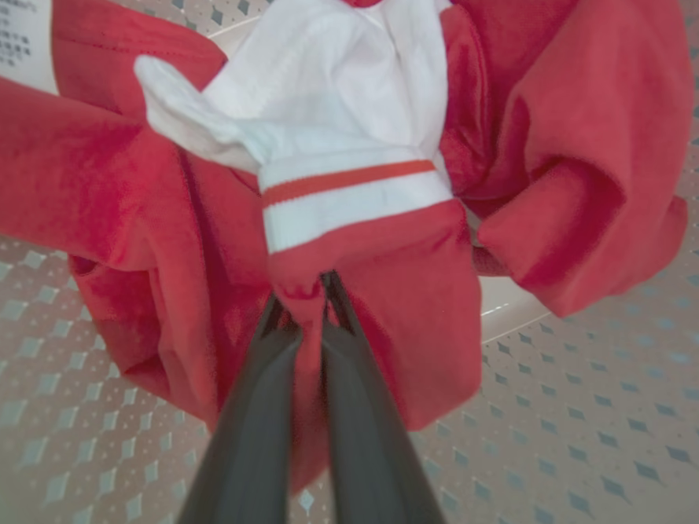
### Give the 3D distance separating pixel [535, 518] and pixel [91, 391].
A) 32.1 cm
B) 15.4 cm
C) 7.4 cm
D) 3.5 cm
B

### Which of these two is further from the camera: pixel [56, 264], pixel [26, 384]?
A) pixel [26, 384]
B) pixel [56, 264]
B

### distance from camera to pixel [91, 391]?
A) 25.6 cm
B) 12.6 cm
B

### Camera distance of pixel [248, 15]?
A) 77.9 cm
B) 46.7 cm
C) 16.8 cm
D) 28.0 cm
C

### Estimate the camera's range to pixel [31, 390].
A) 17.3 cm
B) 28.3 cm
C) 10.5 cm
C

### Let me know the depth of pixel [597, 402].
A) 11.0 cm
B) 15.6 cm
B

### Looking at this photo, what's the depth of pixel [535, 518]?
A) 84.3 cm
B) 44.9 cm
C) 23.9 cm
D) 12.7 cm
D

